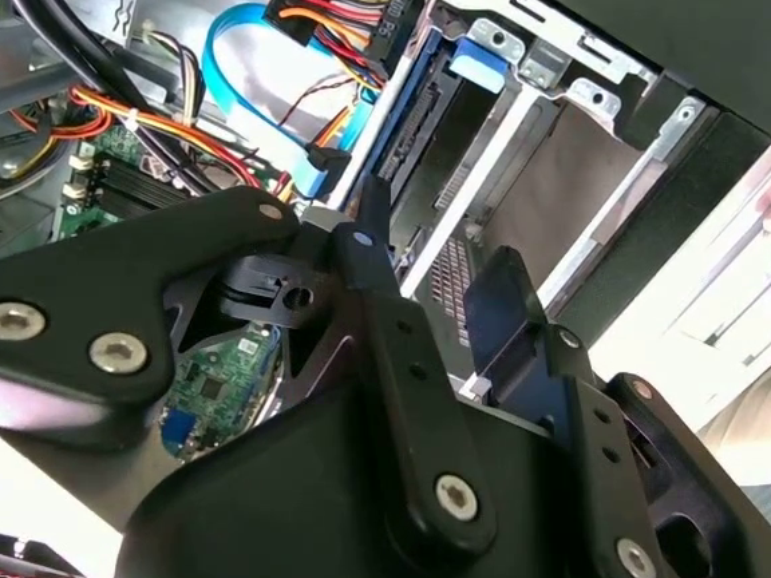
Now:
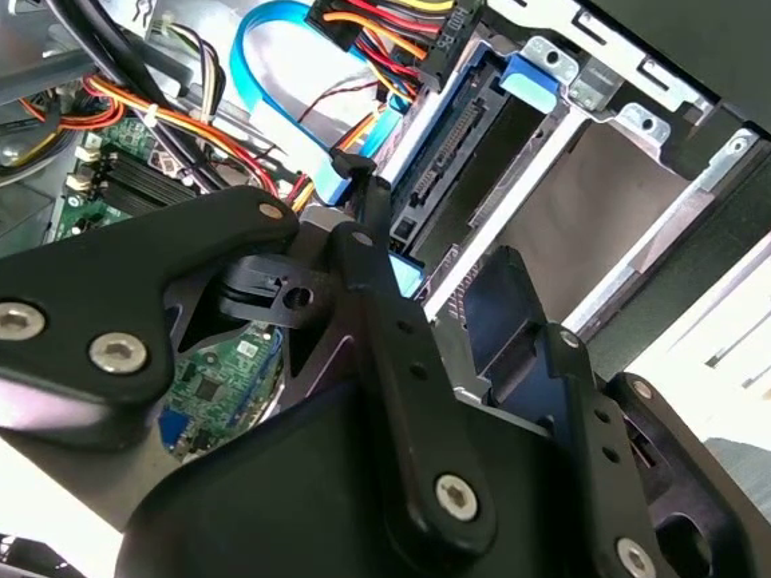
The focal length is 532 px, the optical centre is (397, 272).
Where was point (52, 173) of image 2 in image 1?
[50, 183]
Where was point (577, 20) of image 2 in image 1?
[515, 0]
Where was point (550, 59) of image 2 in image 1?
[496, 40]
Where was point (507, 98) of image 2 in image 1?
[460, 81]
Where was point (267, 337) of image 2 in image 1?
[265, 334]
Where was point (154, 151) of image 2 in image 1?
[144, 157]
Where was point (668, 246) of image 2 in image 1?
[627, 217]
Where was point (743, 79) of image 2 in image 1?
[681, 48]
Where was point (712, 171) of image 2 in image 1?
[663, 141]
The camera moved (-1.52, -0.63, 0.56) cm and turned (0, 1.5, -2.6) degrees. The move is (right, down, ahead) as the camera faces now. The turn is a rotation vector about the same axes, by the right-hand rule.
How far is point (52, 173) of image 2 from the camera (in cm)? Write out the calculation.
In image 1: (50, 183)
Lens distortion: small
Without the rotation = (50, 183) rotated by (0, -1.5, 2.6) degrees = (34, 165)
Parallax in x = 34 - 52 = -18 px
Pixels from centre = 34 - 397 = -363 px
Depth = (focal length · move right - pixels from centre · move ahead) / parallax = (532 · (-1.52) - (-363) · 0.56) / (-18) = (-808.64 - (-203.28)) / (-18) = -605.36 / (-18) = 33.6 cm
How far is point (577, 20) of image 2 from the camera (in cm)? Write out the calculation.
In image 1: (515, 0)
Lens distortion: small
Without the rotation = (515, 0) rotated by (0, -1.5, 2.6) degrees = (513, 7)
Parallax in x = 513 - 577 = -64 px
Pixels from centre = 513 - 397 = 116 px
Depth = (focal length · move right - pixels from centre · move ahead) / parallax = (532 · (-1.52) - 116 · 0.56) / (-64) = (-808.64 - 64.96) / (-64) = -873.6 / (-64) = 13.7 cm
